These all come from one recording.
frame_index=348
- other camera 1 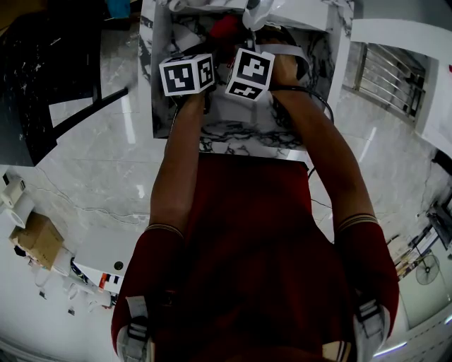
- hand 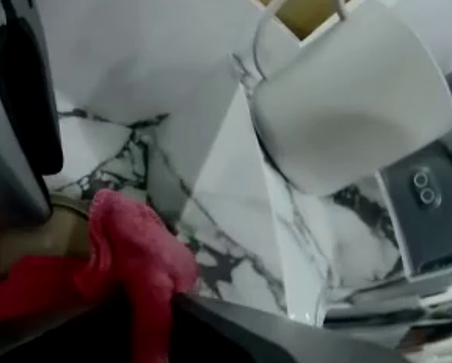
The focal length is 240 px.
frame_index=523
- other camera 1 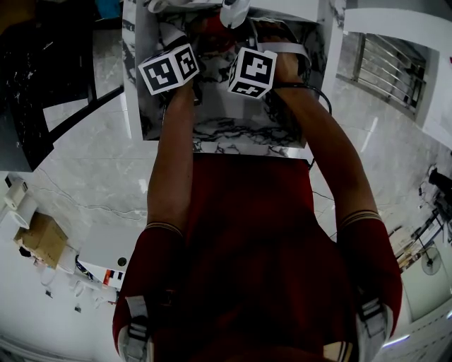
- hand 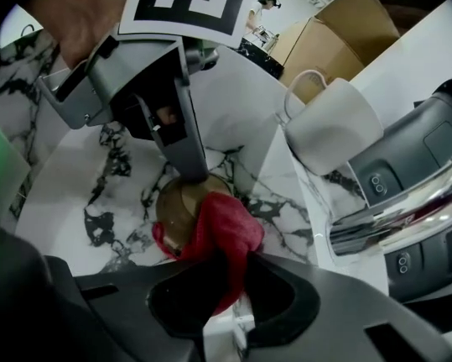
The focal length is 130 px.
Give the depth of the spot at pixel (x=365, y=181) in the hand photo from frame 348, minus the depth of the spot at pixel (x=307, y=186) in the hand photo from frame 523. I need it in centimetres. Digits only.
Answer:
5.4
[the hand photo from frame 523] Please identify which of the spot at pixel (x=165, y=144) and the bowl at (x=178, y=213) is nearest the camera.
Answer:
spot at pixel (x=165, y=144)
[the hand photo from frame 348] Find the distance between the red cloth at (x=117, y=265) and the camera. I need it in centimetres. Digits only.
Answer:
10.3
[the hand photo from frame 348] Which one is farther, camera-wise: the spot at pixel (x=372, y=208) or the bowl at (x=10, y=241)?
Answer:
spot at pixel (x=372, y=208)
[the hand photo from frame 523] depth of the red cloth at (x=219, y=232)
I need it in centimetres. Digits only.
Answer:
11.0
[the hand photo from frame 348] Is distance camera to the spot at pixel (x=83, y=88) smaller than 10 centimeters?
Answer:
No.
